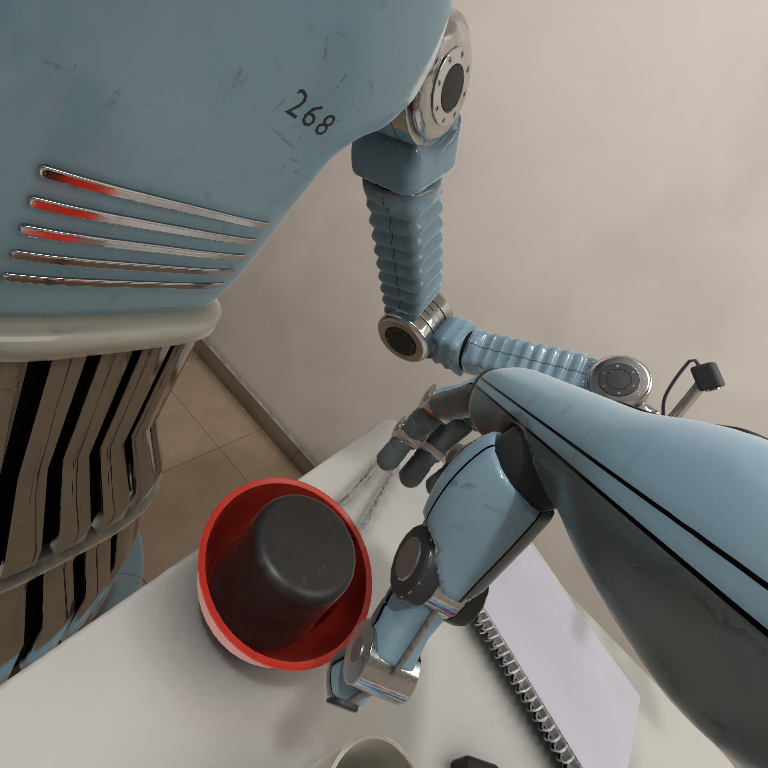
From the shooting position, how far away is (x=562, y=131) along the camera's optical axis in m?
0.872

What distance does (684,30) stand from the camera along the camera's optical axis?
2.469 ft

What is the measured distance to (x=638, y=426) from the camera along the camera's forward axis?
71 mm

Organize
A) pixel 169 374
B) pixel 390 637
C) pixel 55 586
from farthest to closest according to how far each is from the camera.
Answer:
1. pixel 55 586
2. pixel 169 374
3. pixel 390 637

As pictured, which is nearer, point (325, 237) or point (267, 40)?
point (267, 40)

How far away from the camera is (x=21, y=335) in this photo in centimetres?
22.7

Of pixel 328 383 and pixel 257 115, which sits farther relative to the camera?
pixel 328 383

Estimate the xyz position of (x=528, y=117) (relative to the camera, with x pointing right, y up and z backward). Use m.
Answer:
(0.347, 0.641, -0.894)

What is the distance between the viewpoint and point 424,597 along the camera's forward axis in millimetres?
108

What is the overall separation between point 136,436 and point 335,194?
0.982 metres

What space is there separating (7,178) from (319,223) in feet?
3.623

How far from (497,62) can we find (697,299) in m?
0.729

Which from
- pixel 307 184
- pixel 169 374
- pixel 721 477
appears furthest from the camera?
pixel 169 374

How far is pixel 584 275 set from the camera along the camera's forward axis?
2.993 ft

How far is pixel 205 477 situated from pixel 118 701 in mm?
1051

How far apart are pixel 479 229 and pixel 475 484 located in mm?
1018

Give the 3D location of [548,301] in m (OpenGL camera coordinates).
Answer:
(0.424, 0.212, -0.958)

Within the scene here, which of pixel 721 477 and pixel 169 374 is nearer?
pixel 721 477

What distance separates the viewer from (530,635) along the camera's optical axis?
1.383 ft

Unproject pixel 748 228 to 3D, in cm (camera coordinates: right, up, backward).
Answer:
(75.8, 32.3, -77.3)

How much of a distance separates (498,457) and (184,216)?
0.247m

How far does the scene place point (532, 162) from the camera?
2.984ft

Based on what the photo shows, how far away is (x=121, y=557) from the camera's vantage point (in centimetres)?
52.8
